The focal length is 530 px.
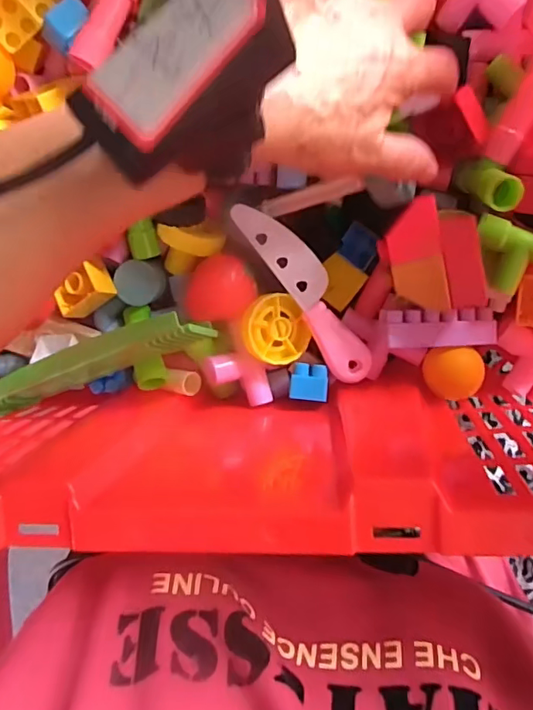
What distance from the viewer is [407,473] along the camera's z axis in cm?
21.5

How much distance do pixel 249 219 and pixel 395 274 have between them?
9.4 centimetres

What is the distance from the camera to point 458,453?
25.5 centimetres

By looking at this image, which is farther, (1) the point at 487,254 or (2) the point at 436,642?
(1) the point at 487,254

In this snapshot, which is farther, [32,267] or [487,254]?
[487,254]

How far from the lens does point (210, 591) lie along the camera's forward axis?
0.838 ft

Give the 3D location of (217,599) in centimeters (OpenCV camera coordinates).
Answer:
(-2.3, 11.4, 25.2)

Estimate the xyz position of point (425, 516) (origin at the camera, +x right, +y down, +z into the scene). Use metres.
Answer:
(0.063, 0.063, 0.208)

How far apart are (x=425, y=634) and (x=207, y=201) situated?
0.27 metres

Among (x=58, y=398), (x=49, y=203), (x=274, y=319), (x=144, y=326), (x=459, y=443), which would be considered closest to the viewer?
(x=49, y=203)

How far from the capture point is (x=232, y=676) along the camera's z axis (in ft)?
0.74

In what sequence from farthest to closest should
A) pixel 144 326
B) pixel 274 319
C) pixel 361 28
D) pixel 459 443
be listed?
pixel 274 319, pixel 144 326, pixel 459 443, pixel 361 28

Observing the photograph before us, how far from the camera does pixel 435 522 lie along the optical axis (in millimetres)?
207

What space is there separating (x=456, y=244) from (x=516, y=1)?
0.13 m

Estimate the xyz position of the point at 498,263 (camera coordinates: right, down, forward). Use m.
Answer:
(0.135, -0.054, 0.301)

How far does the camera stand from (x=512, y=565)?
41.1cm

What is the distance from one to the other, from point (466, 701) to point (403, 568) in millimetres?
59

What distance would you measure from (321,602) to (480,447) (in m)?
0.11

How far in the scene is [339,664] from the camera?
24.7 cm

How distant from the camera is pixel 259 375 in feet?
1.13

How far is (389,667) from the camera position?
0.24 m

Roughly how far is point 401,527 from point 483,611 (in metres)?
0.10
